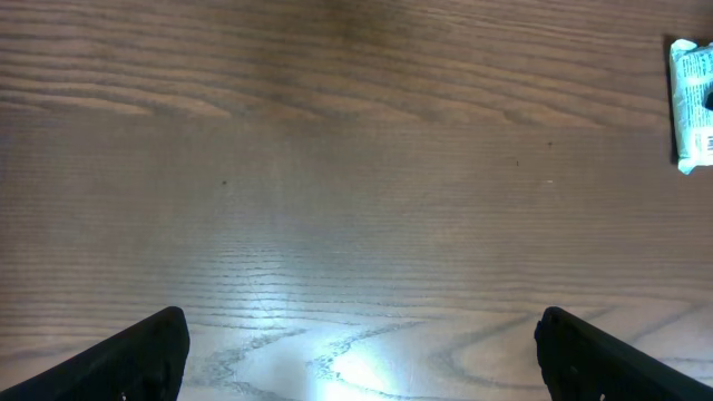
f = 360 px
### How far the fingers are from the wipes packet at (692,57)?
My estimate: 0.446 m.

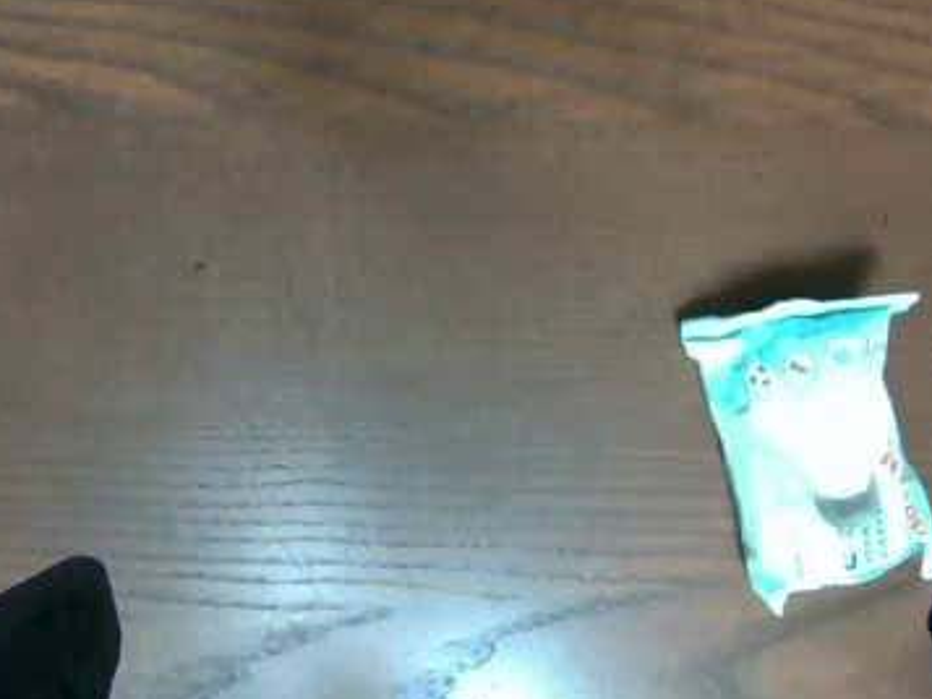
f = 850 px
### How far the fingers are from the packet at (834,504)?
My estimate: 0.257 m.

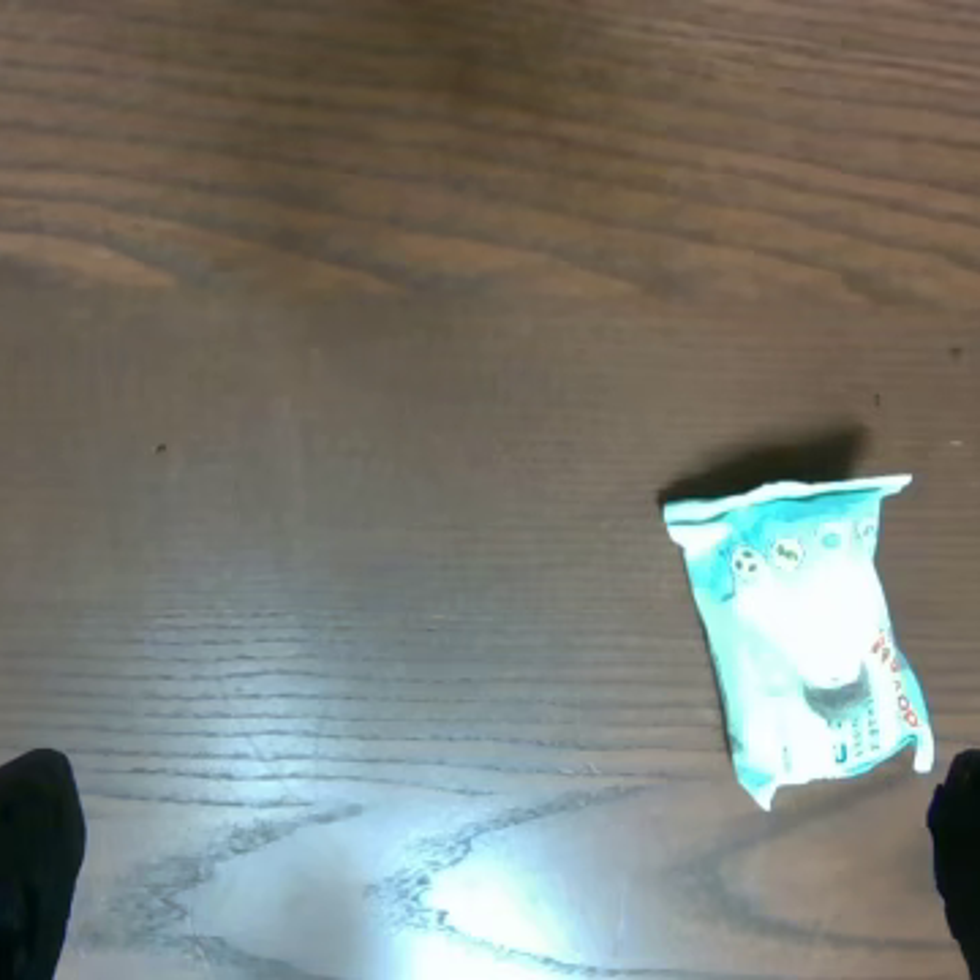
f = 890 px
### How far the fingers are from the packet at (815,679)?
My estimate: 0.255 m.

